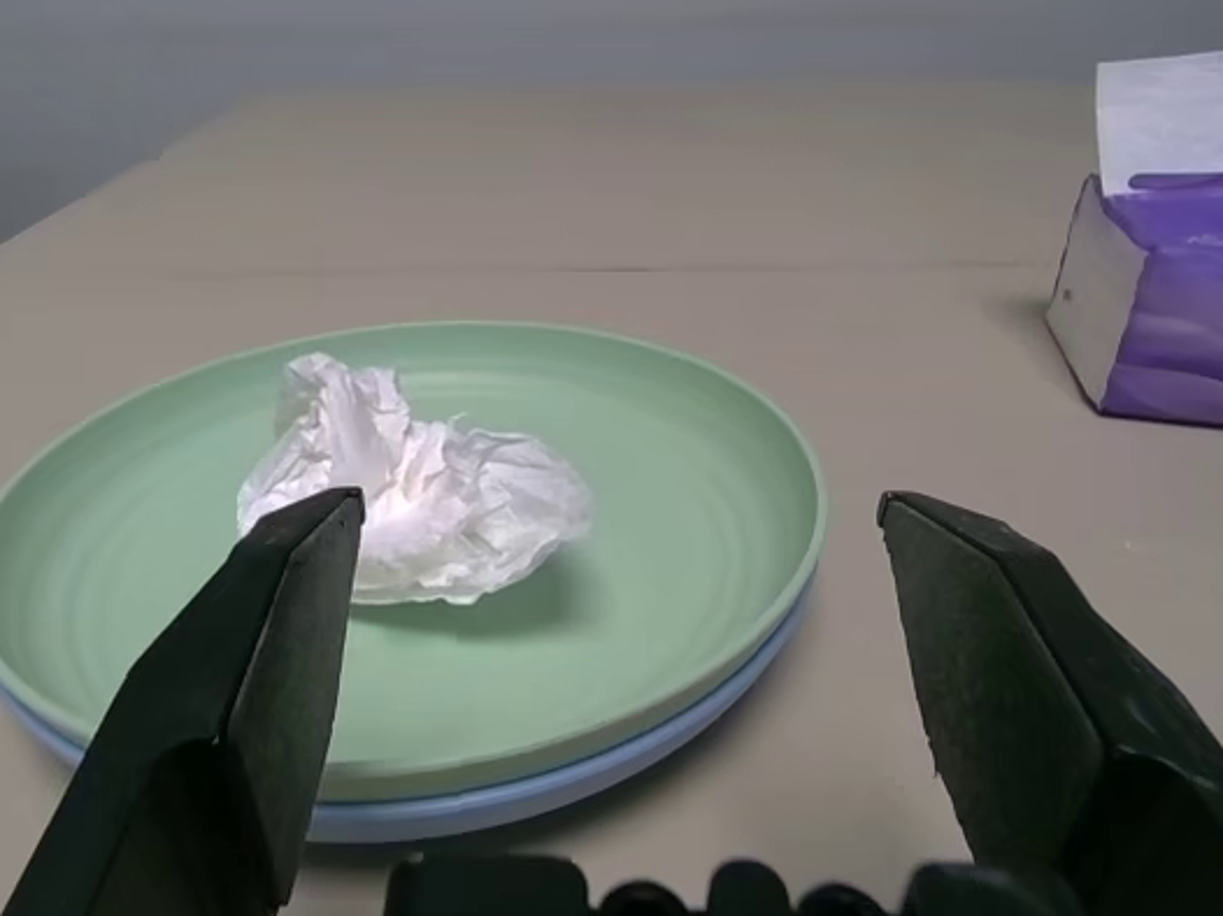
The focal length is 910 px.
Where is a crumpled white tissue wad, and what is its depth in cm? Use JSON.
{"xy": [419, 487], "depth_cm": 19.3}
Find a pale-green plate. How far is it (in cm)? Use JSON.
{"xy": [677, 440], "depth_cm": 24.3}
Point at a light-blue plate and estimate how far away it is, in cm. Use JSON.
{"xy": [510, 796], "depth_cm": 14.3}
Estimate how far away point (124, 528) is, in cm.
21.6
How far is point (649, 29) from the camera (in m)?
1.27
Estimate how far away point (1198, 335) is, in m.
0.27
